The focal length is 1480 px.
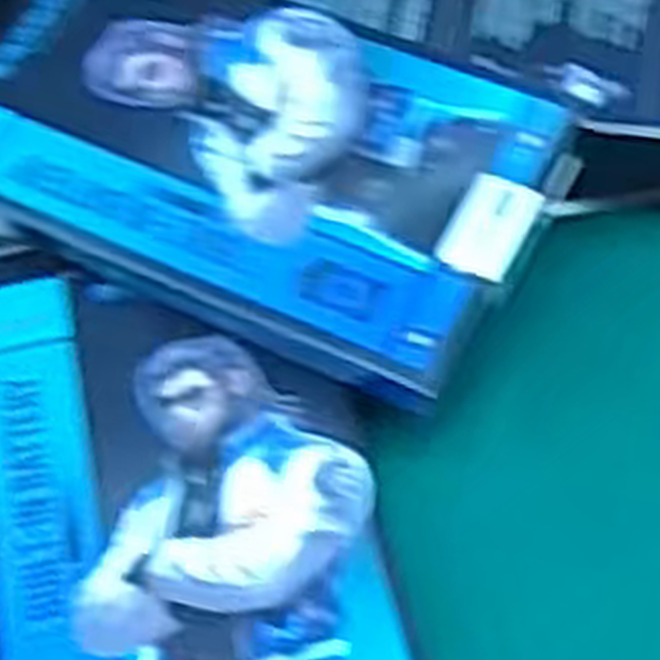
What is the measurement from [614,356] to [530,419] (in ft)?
0.11

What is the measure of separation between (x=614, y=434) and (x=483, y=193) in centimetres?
7.1

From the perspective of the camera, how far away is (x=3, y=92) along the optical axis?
1.364ft

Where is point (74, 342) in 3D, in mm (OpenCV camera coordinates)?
(-67, 3, 390)

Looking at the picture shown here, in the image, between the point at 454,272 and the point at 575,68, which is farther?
the point at 575,68

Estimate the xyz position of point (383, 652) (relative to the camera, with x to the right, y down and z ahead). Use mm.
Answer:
(12, 71, 332)

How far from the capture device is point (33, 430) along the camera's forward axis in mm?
372

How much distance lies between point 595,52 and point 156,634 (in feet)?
0.68

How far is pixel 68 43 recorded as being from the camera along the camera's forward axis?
16.58 inches

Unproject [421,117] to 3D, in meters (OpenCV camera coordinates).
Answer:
(0.025, -0.057, 0.396)

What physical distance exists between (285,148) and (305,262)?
0.04m

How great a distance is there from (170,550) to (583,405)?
0.376 ft

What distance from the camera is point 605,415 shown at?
38.7 cm

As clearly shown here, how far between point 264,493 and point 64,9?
0.16 metres

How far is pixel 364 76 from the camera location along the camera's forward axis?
404 millimetres

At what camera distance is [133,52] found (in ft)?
1.37

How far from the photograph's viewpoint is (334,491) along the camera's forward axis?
35.9 cm

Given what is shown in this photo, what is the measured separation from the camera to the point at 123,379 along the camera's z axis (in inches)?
15.01

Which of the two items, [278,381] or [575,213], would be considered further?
[575,213]

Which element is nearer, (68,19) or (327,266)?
(327,266)

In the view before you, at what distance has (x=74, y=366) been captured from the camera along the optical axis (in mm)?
385
